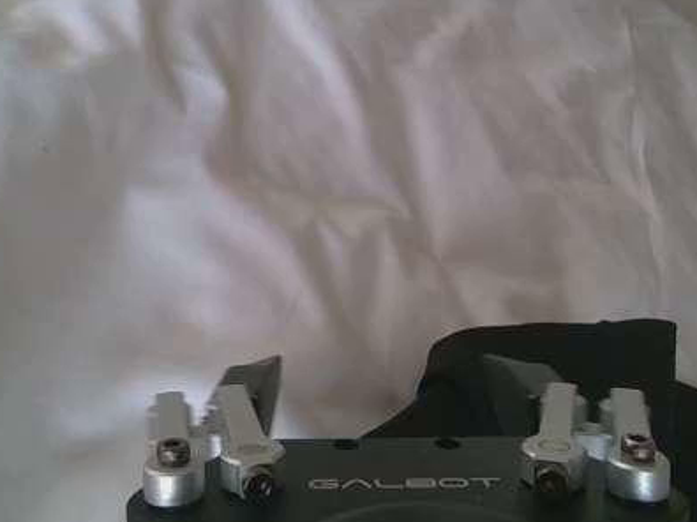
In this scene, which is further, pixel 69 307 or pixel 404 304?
pixel 404 304

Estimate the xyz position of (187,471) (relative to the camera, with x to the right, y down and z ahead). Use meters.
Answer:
(-0.029, 0.038, 0.129)

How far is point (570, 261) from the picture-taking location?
0.400 m

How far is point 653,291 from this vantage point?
42.0 cm

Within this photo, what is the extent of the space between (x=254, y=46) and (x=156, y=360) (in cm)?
21.3

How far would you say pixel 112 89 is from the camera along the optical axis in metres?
0.280

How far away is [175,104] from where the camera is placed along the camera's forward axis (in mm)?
308

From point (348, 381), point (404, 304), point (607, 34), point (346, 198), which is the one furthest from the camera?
point (607, 34)

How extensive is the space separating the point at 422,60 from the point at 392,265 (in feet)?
0.709

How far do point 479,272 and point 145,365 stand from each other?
0.610ft

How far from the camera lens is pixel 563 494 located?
129 millimetres

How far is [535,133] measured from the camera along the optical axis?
493 mm

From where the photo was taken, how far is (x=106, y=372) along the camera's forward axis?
0.218 m

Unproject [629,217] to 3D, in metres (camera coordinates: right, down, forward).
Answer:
(0.191, -0.030, 0.475)

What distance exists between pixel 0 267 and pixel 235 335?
8.0 cm

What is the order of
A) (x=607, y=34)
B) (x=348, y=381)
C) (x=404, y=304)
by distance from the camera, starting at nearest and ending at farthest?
(x=348, y=381)
(x=404, y=304)
(x=607, y=34)

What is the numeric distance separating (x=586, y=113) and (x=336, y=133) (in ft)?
1.000

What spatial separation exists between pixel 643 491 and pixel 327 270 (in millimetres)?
176

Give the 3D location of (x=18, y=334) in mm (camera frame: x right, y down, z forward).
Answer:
(-96, 21, 204)

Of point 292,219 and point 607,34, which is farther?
point 607,34

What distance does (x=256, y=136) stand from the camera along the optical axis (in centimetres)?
33.1

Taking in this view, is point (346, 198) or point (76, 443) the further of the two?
point (346, 198)

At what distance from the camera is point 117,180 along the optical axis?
0.262m
